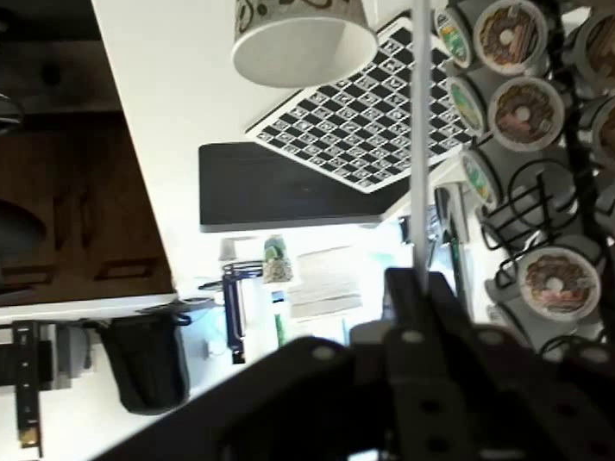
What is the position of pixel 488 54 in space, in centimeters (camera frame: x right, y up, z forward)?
(12.8, 12.4, 45.1)

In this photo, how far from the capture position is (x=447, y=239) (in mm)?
1186

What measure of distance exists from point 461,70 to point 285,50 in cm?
19.6

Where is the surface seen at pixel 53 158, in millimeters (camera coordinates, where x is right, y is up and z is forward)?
(-1130, 321, 2802)

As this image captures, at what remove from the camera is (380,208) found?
136.0cm

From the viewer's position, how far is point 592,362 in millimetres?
118

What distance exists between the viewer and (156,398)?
122.24 inches

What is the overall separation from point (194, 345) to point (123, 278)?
0.70 meters

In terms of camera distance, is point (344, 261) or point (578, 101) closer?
point (578, 101)

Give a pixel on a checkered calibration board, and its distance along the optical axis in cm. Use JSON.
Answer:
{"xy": [363, 127], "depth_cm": 74.0}

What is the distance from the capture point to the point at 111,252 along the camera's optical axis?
2.77 m

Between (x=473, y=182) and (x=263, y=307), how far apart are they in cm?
145.4

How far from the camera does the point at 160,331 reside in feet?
10.31

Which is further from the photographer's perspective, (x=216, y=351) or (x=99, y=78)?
(x=216, y=351)

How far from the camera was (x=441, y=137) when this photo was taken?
0.73 metres

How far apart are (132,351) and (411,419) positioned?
3.21 metres

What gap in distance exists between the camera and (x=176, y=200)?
1120 millimetres

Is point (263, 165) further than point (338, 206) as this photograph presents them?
No
